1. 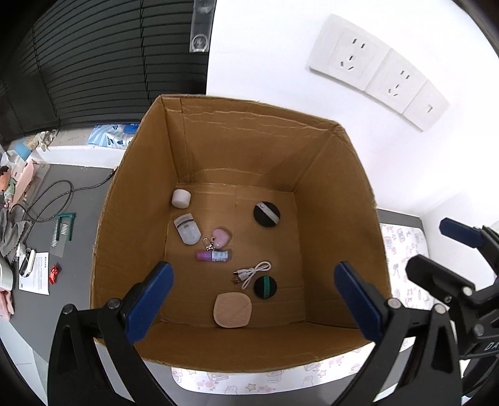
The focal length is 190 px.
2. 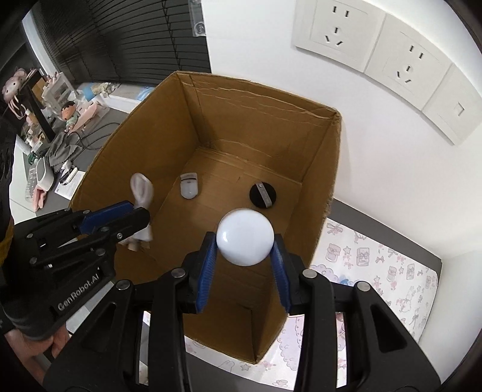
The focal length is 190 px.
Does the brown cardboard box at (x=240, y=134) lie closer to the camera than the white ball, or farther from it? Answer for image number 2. farther
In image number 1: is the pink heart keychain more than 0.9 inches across yes
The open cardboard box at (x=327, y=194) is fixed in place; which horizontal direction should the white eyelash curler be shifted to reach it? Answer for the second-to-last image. right
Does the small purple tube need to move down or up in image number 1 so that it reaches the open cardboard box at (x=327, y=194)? up
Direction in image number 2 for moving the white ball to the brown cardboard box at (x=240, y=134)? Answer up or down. up
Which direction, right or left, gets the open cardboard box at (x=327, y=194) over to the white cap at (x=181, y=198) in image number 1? left
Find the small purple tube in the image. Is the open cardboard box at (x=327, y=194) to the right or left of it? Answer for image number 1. right
